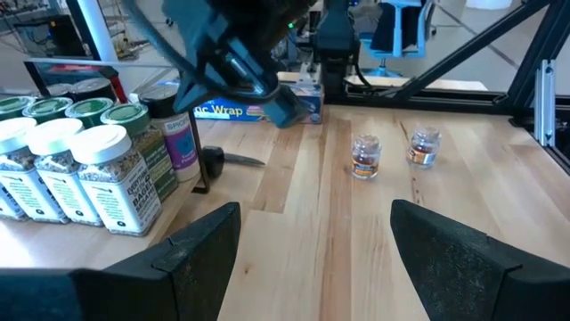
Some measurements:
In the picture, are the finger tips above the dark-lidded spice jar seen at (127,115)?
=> no
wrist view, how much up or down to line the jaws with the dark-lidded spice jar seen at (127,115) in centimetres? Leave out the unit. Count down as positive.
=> -0.4
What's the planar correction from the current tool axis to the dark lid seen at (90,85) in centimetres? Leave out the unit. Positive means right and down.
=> (-24.0, -2.7)
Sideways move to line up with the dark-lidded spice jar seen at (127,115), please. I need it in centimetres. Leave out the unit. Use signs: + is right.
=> -16.5
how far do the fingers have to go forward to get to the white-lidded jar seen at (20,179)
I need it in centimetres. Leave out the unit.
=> 15.8
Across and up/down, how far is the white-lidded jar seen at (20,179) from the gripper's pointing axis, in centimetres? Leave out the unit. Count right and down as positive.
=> (-27.0, 5.4)
